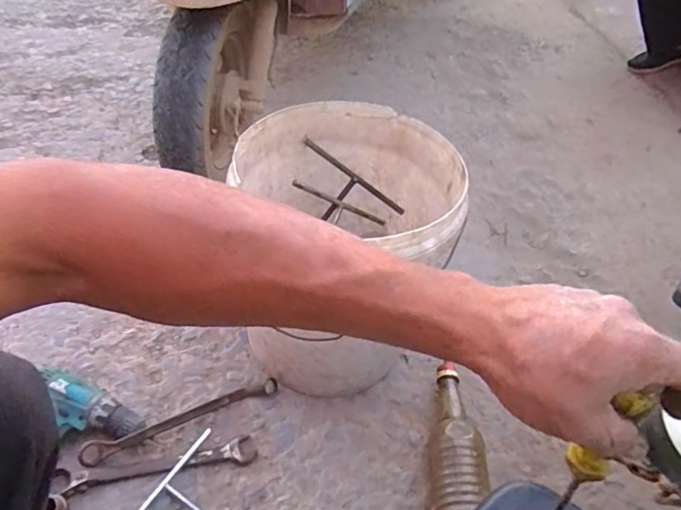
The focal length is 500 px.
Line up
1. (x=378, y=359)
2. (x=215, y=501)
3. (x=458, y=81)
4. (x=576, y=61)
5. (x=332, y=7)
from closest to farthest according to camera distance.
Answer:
(x=215, y=501), (x=378, y=359), (x=332, y=7), (x=458, y=81), (x=576, y=61)

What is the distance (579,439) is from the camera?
276 mm

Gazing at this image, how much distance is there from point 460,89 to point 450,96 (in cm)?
8.7

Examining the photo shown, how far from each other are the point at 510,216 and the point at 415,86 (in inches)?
26.44

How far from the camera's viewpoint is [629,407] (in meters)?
0.296

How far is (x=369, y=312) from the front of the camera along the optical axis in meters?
0.262

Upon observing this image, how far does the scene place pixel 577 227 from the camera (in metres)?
1.219

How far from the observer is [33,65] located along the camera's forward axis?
4.911ft

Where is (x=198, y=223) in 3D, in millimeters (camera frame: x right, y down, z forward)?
(-71, -16, 249)

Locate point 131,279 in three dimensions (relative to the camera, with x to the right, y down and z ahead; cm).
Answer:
(-10.6, 1.2, 25.1)

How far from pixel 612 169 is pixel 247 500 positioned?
4.237 ft

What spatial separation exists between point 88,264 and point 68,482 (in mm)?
553

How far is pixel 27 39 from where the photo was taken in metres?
1.602

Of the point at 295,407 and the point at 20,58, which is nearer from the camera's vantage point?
the point at 295,407

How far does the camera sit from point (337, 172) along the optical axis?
2.752 ft

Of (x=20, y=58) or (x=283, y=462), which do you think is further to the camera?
(x=20, y=58)

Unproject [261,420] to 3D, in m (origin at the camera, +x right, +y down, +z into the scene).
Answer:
(-0.121, 0.252, 0.763)

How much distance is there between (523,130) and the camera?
1.569 meters

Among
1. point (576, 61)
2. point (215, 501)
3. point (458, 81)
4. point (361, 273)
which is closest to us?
point (361, 273)

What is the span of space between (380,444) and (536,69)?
5.563 ft

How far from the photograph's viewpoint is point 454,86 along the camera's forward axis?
5.695 ft

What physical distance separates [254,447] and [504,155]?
1.066 metres

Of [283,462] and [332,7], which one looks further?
[332,7]
